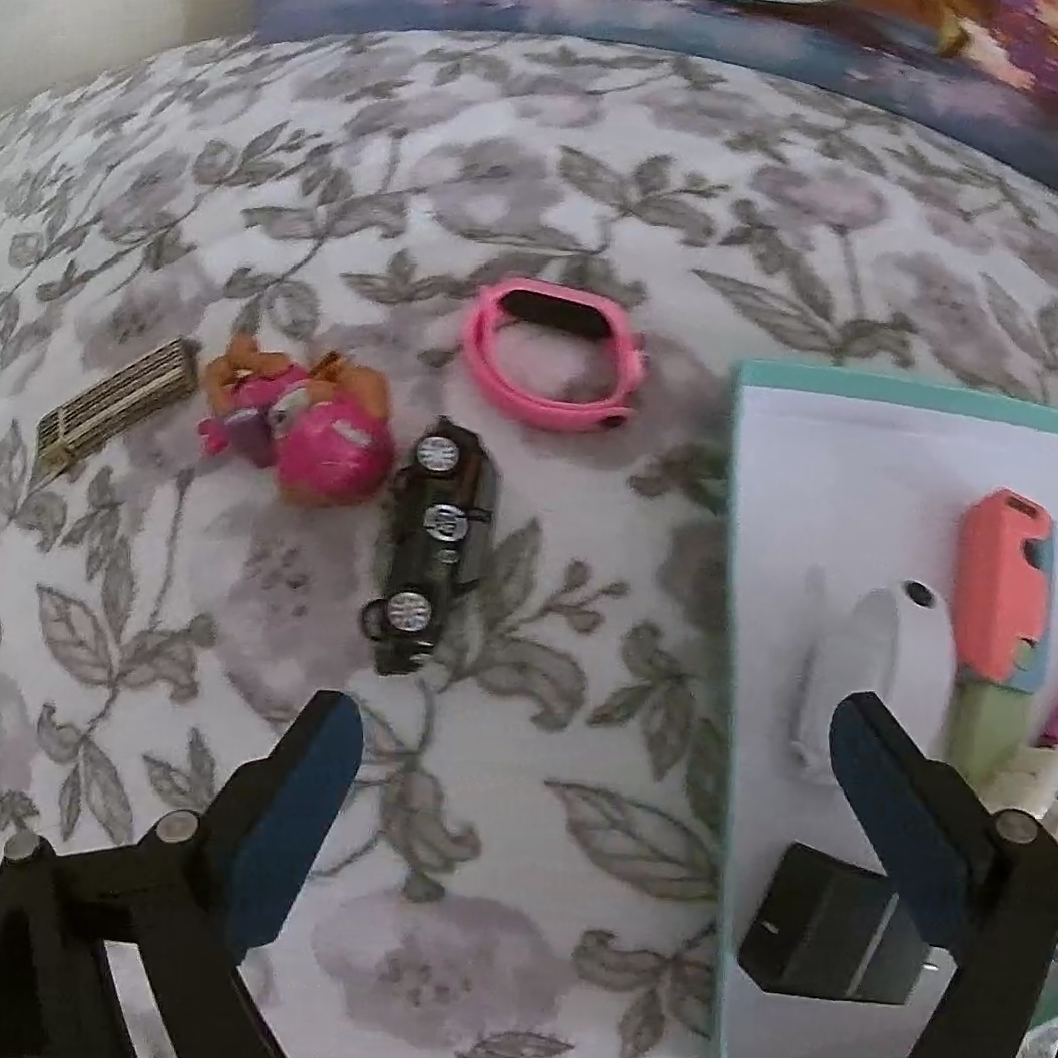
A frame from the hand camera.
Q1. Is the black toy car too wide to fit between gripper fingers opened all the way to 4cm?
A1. No.

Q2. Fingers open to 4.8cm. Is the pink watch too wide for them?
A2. Yes.

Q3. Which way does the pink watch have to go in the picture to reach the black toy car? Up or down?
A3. down

